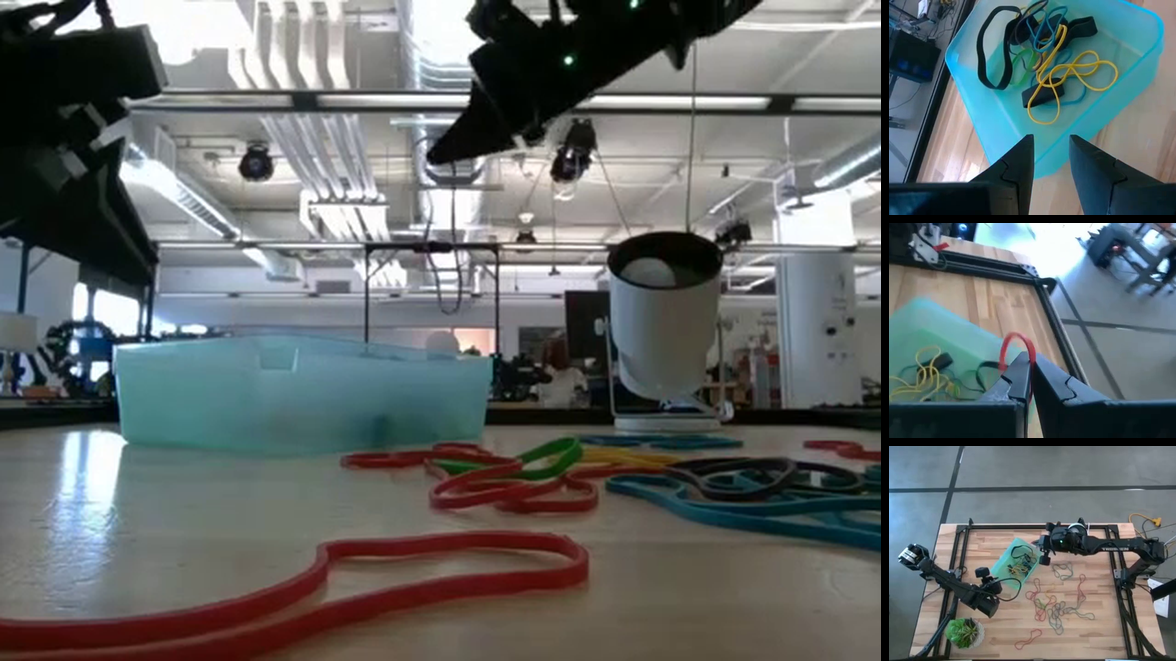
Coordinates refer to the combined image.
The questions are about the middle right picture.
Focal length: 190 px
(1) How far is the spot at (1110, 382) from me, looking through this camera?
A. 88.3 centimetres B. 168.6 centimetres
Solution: B
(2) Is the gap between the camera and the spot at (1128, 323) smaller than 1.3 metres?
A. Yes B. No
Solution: B
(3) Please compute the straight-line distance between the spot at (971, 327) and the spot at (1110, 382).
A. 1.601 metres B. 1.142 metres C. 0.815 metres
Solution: A
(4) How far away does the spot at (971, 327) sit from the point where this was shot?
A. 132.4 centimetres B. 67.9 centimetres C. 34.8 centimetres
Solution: C
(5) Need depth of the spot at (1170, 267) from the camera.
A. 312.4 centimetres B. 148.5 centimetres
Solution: A
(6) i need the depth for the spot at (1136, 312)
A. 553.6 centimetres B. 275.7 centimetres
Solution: B
